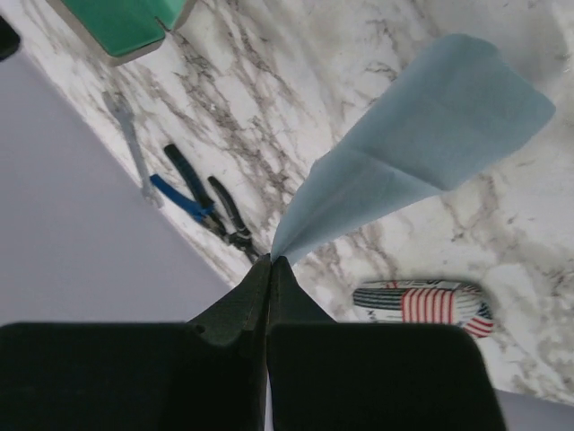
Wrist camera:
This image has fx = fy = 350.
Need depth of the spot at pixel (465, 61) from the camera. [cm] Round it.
21 cm
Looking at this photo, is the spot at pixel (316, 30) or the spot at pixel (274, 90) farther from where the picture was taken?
the spot at pixel (274, 90)
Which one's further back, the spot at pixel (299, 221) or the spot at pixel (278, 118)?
the spot at pixel (278, 118)
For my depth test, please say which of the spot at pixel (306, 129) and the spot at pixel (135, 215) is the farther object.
the spot at pixel (135, 215)
